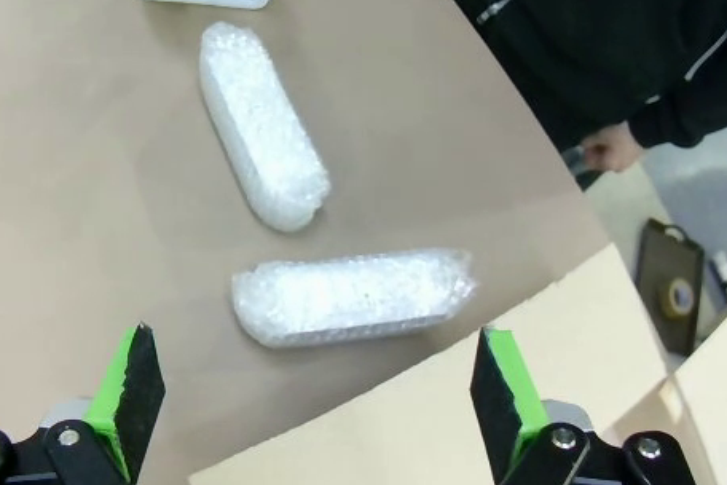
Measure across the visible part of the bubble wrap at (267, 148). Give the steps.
Physical size: about 17.9 cm
Edge pixels: (209, 29), (305, 225)
Apparent size = sqrt((305 - 209)^2 + (225 - 29)^2) = 218 px
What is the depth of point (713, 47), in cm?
48.1
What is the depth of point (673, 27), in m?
0.472
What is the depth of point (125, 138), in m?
0.507
